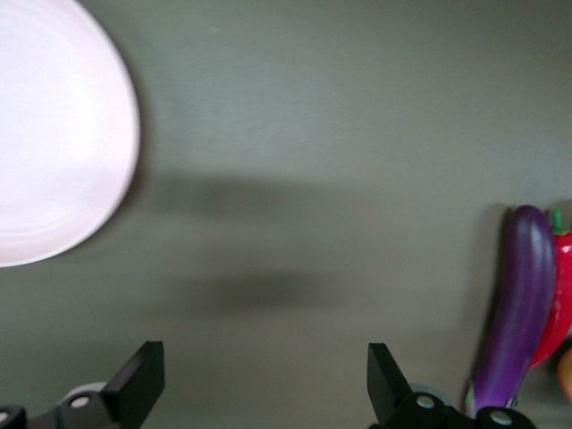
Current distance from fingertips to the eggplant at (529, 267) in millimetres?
The distance from the fingertips to the eggplant at (529, 267) is 252 mm.
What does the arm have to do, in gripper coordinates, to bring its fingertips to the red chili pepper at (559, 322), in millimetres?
The fingertips will meet the red chili pepper at (559, 322) after a gripper-frame move of 261 mm right, 48 mm down and 151 mm forward.
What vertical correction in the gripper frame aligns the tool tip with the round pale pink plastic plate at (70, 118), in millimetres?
In the gripper's frame, the vertical correction needed to align with the round pale pink plastic plate at (70, 118) is 126 mm up.
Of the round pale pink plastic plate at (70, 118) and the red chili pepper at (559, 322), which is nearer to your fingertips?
Between the round pale pink plastic plate and the red chili pepper at (559, 322), my fingertips are closest to the round pale pink plastic plate.
